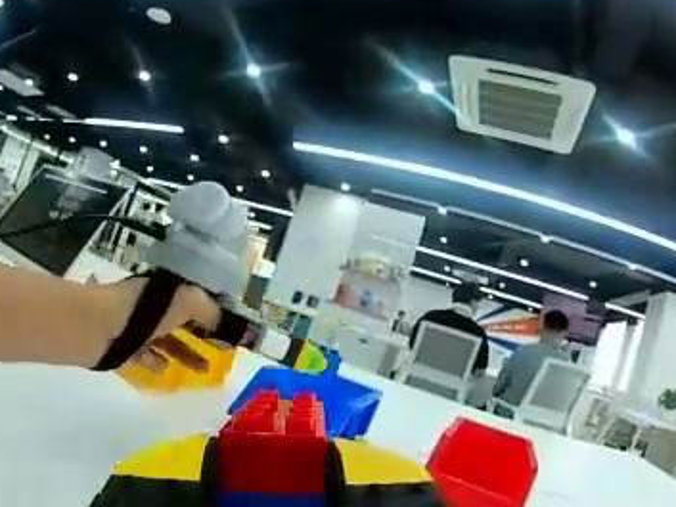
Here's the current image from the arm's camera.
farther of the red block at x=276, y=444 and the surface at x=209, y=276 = surface at x=209, y=276
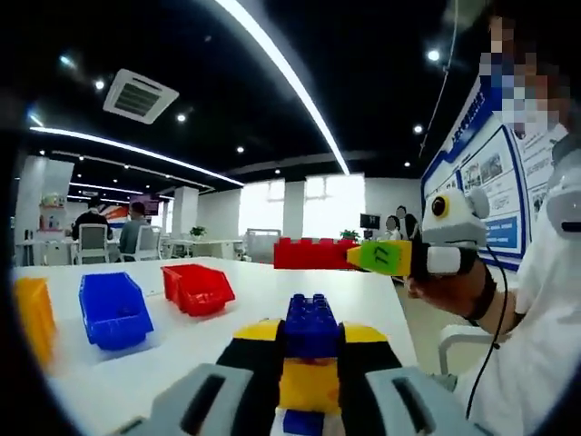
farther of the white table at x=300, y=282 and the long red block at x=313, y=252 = white table
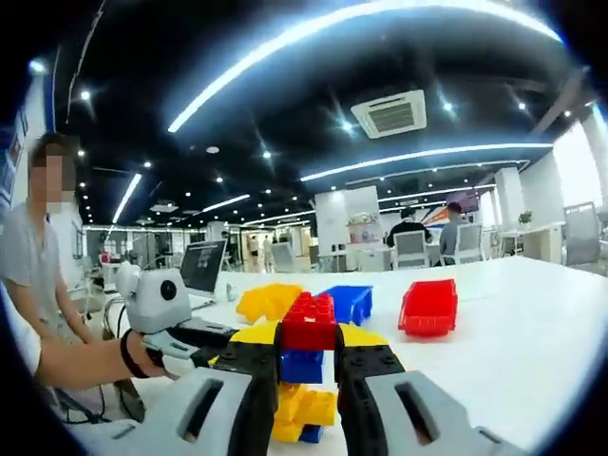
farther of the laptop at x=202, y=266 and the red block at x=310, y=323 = laptop
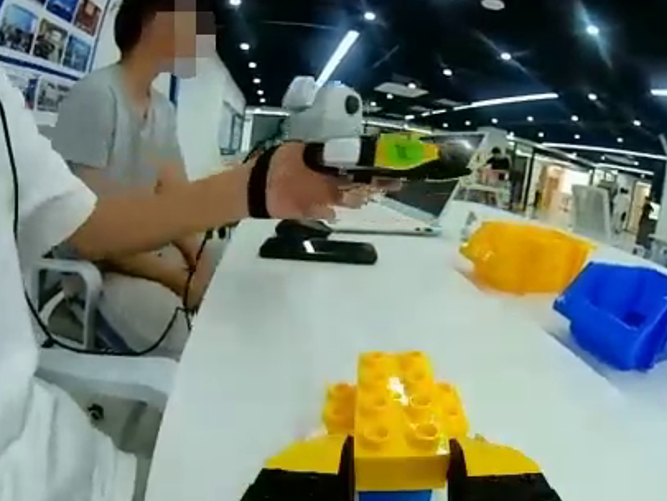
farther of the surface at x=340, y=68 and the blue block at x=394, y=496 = surface at x=340, y=68
